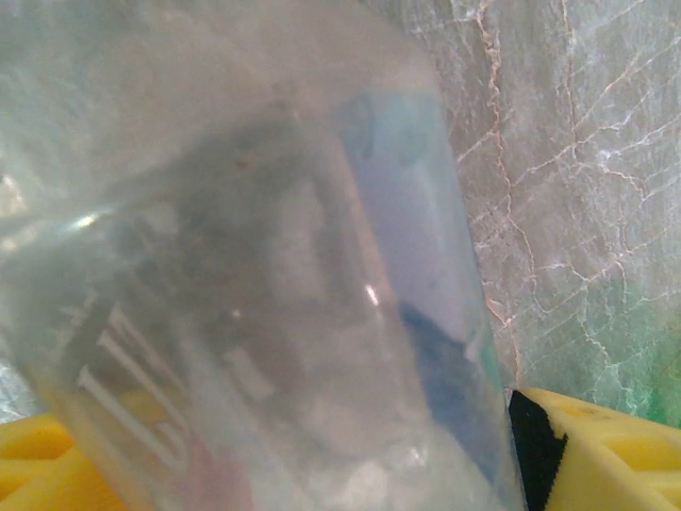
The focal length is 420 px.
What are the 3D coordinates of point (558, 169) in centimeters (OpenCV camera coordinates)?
(6.1, -2.4, 11.4)

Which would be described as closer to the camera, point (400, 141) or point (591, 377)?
point (400, 141)

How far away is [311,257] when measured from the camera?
0.097m

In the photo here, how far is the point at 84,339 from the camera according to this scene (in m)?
0.085

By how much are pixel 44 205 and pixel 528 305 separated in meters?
0.126

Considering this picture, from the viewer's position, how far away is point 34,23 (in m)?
0.069

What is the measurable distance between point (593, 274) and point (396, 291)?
70mm

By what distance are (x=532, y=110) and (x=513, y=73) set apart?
0.011 m

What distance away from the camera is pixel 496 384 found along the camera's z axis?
13.1cm

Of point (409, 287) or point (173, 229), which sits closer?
point (173, 229)

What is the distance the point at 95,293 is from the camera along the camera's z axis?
8.3 cm

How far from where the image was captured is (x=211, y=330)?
3.56 inches

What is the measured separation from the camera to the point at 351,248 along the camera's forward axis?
3.94 inches

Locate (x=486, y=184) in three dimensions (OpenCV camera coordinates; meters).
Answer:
(0.039, -0.019, 0.108)

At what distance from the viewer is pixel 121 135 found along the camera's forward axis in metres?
0.078

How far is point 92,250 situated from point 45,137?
0.022m
